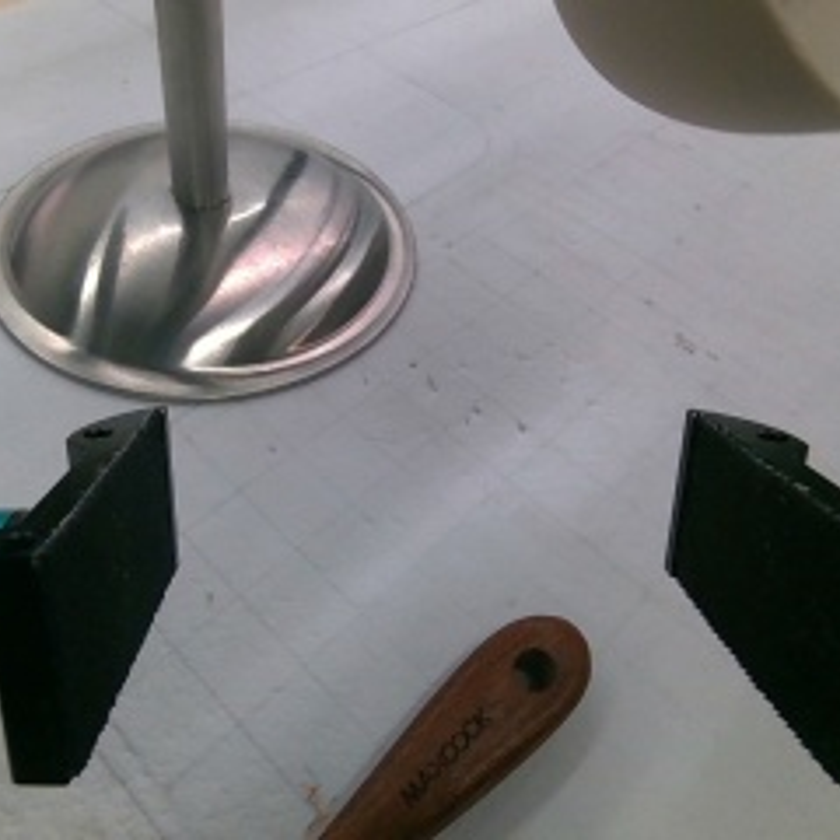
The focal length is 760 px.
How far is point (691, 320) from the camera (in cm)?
26.6
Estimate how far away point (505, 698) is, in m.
0.165
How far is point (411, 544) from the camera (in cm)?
20.1
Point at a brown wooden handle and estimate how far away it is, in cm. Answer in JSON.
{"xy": [505, 698], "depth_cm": 16.5}
